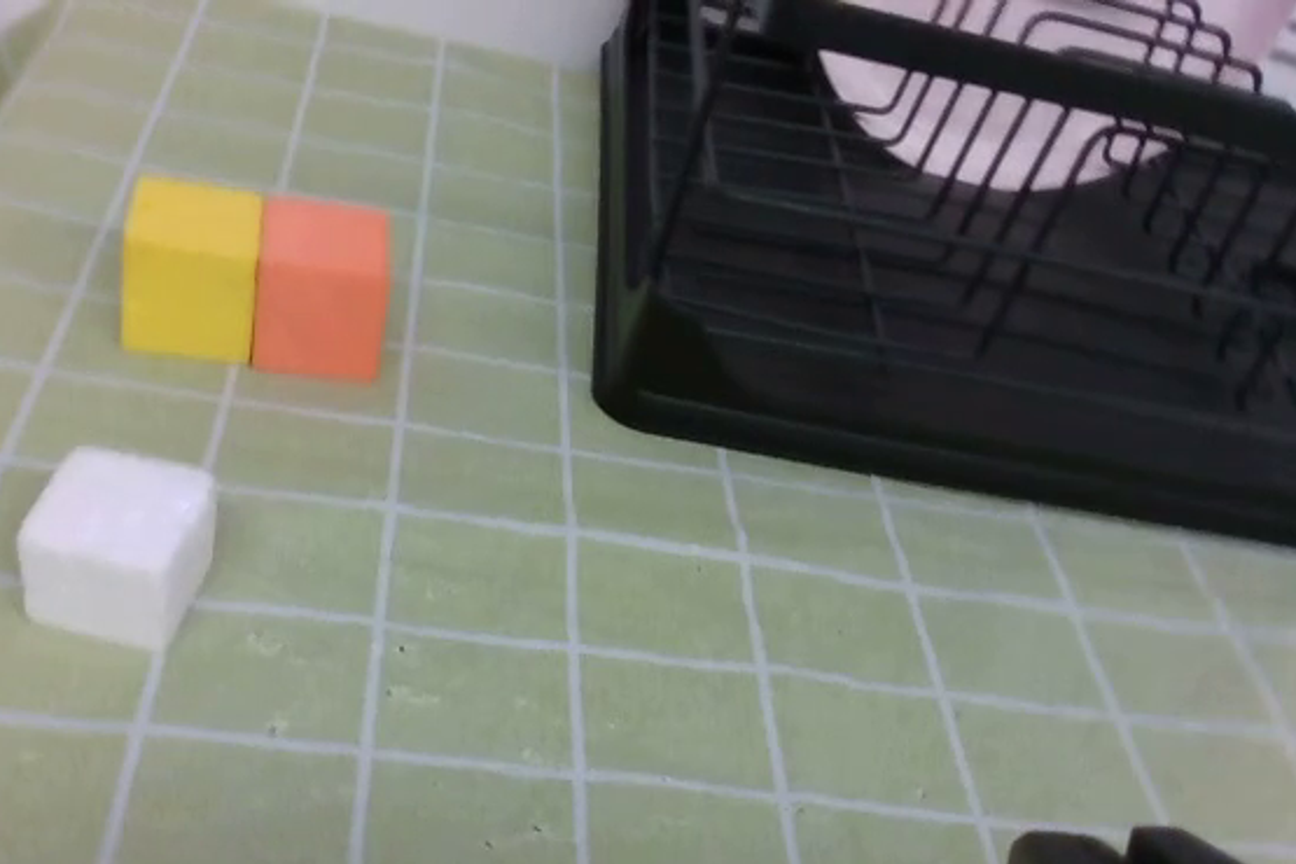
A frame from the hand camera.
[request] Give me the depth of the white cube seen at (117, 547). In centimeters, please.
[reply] roughly 31.4 centimeters
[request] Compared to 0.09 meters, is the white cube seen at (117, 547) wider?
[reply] no
